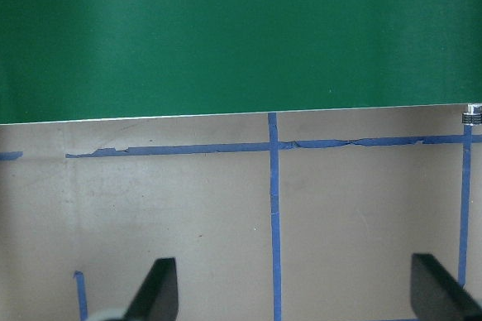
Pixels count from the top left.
Query: Would the gripper still be short of the green conveyor belt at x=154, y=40 after advancing 50 centimeters in the direction it points?
Result: nope
Query: Before grasping the green conveyor belt, what lateral and vertical alignment move is needed in centimetres?
Result: 12.1 left; 11.7 up
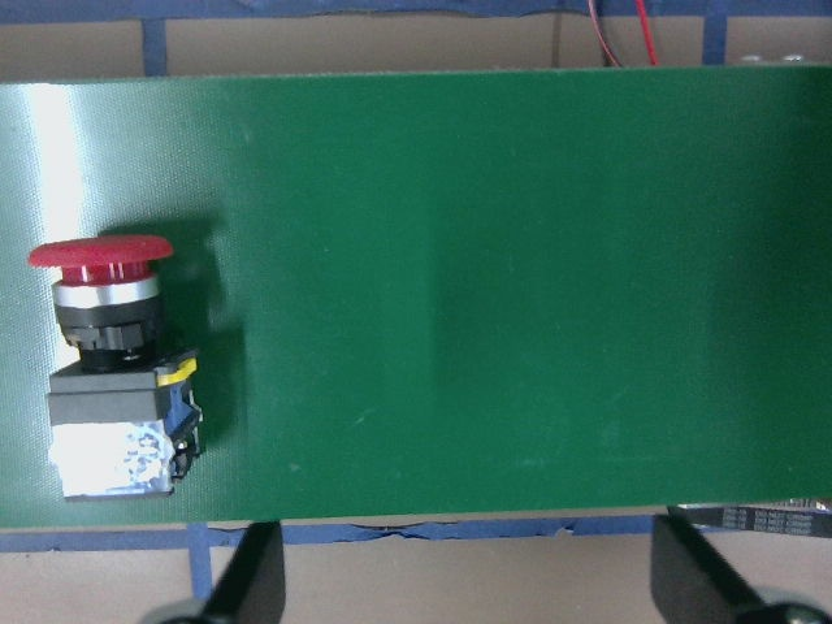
Query: Would the gripper still be short of the red-capped button at x=105, y=259 after advancing 6 centimeters in the direction it points?
Result: nope
Query: Before grasping the red-capped button at x=105, y=259, what lateral and vertical alignment move is needed in centimetres?
Result: 10.4 left; 7.1 up
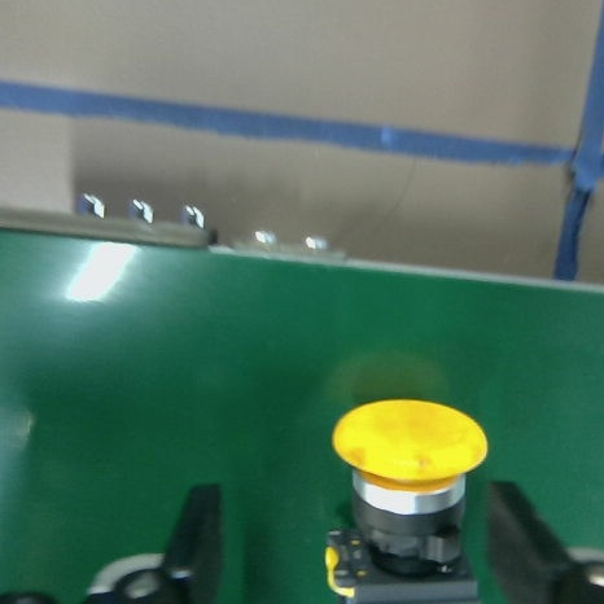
Query: Before grasping the yellow-capped button at x=414, y=442, what lateral and vertical alignment move is needed in centimetres?
Result: 1.7 right; 1.8 up
